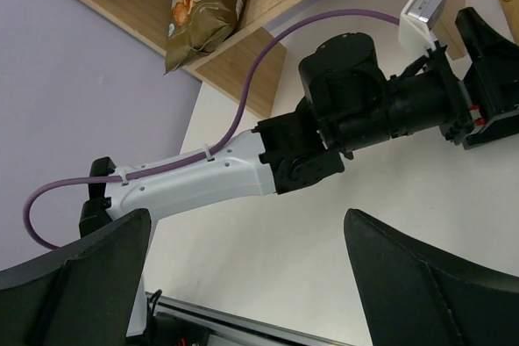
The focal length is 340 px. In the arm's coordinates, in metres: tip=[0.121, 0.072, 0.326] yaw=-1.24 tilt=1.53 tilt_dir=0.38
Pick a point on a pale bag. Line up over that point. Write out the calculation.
Pale bag: pixel (204, 10)
Spot straight below the gripper: (499, 328)
Gap right in the picture: about -0.132 m
Gap up in the picture: about 0.404 m
Picture right, in the arm's axes = (cos(yaw), sin(yaw)) = (cos(-1.24), sin(-1.24)) = (0.325, -0.946)
Picture up, in the arm's axes = (-sin(yaw), cos(yaw)) = (0.946, 0.325)
Move = gap right * picture right + gap up * picture up = -0.132 * (0.325, -0.946) + 0.404 * (0.946, 0.325) = (0.339, 0.256) m
Goal = tip + move = (0.121, 0.072) + (0.339, 0.256) = (0.460, 0.328) m
Length of the move = sqrt(0.339^2 + 0.256^2) = 0.425 m
Already lined up (within 0.02 m)? 0.425 >= 0.02, so no
